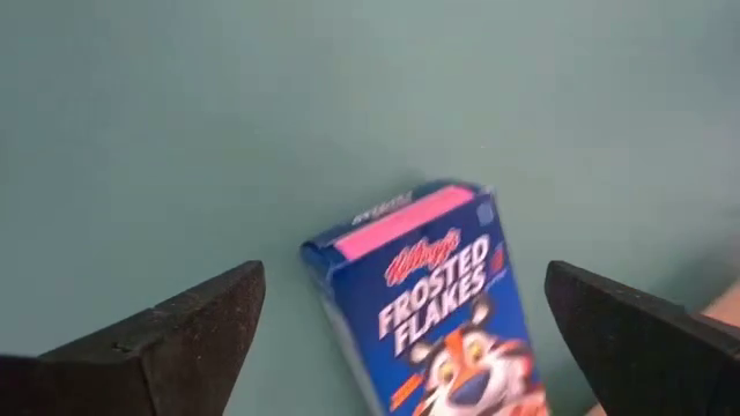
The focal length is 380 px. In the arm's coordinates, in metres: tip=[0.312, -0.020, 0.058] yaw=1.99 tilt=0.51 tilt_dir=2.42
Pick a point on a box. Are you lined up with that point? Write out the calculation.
Box: pixel (434, 302)
Spot straight below the gripper: (380, 263)
Error right in the image ≈ 0.022 m
Error up in the image ≈ -0.017 m
Image right, in the arm's axes = (cos(yaw), sin(yaw)) = (cos(1.99), sin(1.99)) = (-0.407, 0.913)
Image up, in the arm's axes = (-sin(yaw), cos(yaw)) = (-0.913, -0.407)
Move = error right * image right + error up * image up = 0.022 * (-0.407, 0.913) + (-0.017) * (-0.913, -0.407) = (0.007, 0.027) m
Goal = tip + move = (0.312, -0.020) + (0.007, 0.027) = (0.319, 0.007) m
Distance to move = sqrt(0.007^2 + 0.027^2) = 0.028 m
Lined up (within 0.02 m)? 0.028 >= 0.02, so no
